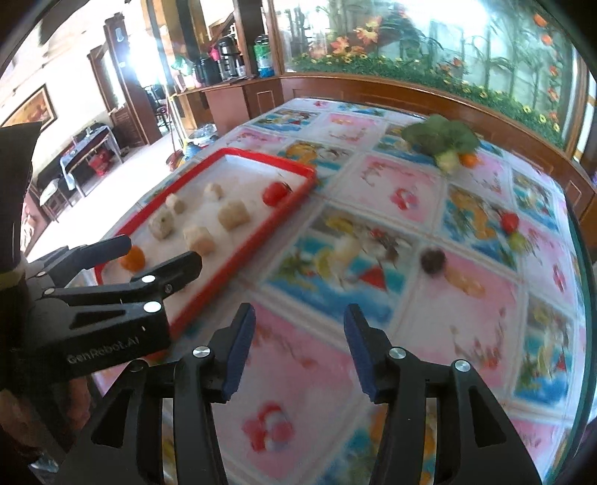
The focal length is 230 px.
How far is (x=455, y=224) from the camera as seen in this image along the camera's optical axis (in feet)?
0.784

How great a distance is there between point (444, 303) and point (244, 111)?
1568mm

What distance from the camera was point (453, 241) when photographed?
0.224 m

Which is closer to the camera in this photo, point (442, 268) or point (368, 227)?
point (442, 268)

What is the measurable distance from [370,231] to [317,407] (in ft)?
0.610

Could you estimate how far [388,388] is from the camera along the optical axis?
6.3 cm

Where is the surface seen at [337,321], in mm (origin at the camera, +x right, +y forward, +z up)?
(36, 190, -63)

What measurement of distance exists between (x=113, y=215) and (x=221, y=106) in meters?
1.539

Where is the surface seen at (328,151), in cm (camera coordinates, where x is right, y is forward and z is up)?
(5.5, 36.8, 16.8)

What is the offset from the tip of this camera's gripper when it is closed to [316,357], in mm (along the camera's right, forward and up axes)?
(15, 44, -52)

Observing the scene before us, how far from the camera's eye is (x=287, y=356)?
0.176 m

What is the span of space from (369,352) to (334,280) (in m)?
0.137

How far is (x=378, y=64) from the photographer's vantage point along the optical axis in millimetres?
857

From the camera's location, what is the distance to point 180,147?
1.957m

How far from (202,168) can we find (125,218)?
165 mm

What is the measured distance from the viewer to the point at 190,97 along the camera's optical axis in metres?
1.568

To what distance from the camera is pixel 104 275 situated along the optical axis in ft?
0.811

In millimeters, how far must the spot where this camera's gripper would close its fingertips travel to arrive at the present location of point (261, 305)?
87

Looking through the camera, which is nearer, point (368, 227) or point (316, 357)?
point (316, 357)

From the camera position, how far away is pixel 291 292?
0.214 m

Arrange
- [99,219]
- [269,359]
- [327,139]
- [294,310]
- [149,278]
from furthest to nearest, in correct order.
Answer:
[99,219] → [327,139] → [294,310] → [269,359] → [149,278]

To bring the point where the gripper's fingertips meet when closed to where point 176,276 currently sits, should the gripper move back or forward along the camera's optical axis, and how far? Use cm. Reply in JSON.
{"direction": "back", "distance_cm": 2.0}

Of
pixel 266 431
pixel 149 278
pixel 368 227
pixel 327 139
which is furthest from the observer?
pixel 327 139

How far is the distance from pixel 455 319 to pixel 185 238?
29.4 cm

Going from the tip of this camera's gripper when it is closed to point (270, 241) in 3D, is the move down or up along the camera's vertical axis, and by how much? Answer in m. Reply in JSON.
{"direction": "up", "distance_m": 0.045}

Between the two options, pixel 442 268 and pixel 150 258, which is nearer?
pixel 442 268

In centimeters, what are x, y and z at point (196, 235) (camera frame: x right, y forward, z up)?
(-10.9, 23.3, 1.4)
